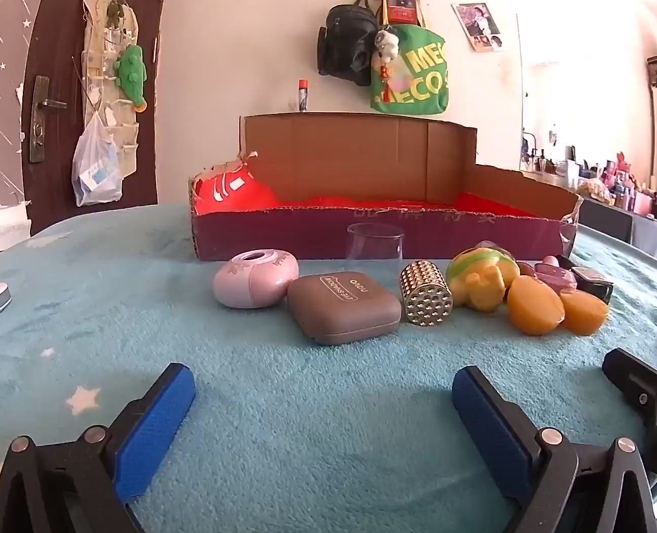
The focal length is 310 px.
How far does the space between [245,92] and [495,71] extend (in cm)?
116.1

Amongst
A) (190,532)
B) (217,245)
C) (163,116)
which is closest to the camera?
(190,532)

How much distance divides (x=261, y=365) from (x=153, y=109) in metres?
1.508

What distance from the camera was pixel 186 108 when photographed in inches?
46.54

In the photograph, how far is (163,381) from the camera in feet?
0.280

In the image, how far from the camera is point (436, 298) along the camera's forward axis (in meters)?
0.149

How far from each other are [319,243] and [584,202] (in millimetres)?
1287

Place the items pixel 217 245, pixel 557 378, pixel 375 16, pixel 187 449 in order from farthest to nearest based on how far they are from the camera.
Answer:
pixel 375 16, pixel 217 245, pixel 557 378, pixel 187 449

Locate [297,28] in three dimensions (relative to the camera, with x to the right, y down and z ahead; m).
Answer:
(-0.127, -1.037, 1.064)

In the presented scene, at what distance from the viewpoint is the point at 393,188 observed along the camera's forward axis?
475 mm

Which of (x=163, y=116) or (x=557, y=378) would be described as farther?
(x=163, y=116)

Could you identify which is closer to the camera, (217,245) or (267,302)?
(267,302)

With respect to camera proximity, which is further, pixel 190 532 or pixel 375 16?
pixel 375 16

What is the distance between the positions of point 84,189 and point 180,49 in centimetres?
85.8

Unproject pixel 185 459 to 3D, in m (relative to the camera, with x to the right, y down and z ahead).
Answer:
(-0.042, 0.057, 0.073)

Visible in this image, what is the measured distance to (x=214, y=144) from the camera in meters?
1.250

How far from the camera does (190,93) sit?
3.791 ft

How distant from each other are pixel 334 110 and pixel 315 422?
1.322 meters

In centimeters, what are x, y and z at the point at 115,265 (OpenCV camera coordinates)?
(-17.9, -0.3, 21.9)

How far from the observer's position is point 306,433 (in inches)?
3.46

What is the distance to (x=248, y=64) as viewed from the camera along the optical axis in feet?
3.674

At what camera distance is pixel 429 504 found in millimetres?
62

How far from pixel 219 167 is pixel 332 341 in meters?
0.237
